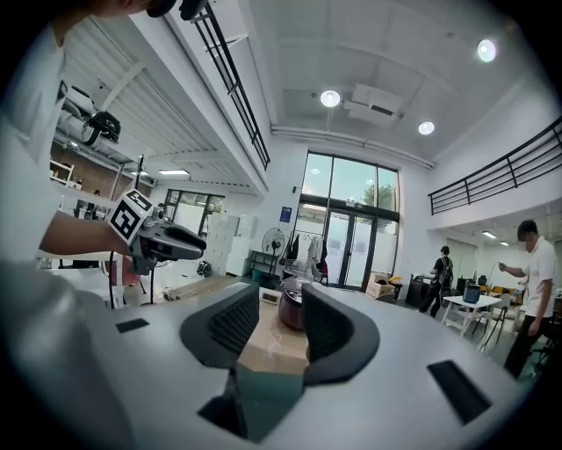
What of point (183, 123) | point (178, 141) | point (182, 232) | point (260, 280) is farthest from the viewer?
point (260, 280)

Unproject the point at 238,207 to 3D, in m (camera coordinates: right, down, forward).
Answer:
(-1.429, -0.447, 4.263)

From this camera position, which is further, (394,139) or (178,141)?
(394,139)

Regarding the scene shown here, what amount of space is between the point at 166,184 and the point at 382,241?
29.541ft

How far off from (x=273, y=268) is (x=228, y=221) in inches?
74.86

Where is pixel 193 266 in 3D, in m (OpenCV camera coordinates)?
(-2.785, 1.440, 3.643)

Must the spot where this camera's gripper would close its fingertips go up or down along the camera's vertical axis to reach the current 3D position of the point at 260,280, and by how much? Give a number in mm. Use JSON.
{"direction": "down", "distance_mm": 1535}

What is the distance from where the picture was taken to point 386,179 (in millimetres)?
4113

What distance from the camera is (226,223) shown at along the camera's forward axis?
147.46 inches

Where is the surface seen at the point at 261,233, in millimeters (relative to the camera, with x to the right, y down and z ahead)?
(-620, 366, 3999)

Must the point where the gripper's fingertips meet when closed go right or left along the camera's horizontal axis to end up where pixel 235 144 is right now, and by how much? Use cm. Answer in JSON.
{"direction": "left", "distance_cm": 77.6}

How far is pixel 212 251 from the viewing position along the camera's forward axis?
3.66 meters

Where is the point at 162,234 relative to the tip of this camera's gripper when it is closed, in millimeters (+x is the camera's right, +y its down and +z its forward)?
(-230, -27, 104)

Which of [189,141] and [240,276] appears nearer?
[189,141]

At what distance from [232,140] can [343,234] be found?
3878 millimetres

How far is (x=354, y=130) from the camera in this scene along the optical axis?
151.58 inches

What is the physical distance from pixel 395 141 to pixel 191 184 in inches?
315.26

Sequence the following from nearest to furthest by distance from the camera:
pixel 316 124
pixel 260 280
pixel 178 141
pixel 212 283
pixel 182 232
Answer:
pixel 182 232
pixel 178 141
pixel 212 283
pixel 260 280
pixel 316 124

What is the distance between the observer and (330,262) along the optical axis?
12.830 feet

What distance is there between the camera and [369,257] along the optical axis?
12.232ft

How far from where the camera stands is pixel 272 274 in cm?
371.1

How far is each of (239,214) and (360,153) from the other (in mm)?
4678

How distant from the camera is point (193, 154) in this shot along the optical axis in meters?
2.46

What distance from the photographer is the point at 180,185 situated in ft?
15.71

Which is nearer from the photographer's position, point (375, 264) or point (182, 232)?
point (182, 232)

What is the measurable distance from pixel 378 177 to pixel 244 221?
490.4cm

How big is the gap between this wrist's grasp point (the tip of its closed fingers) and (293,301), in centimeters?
59.9
